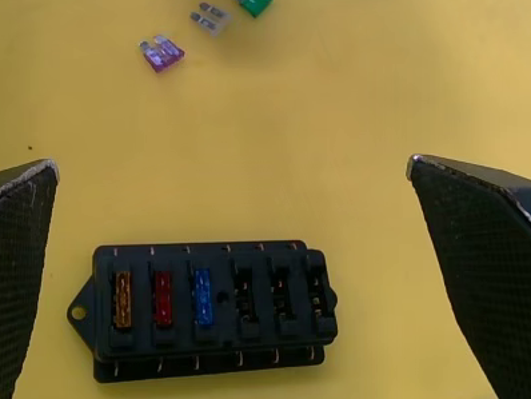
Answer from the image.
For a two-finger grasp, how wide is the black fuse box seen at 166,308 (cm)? About 4.9 centimeters.
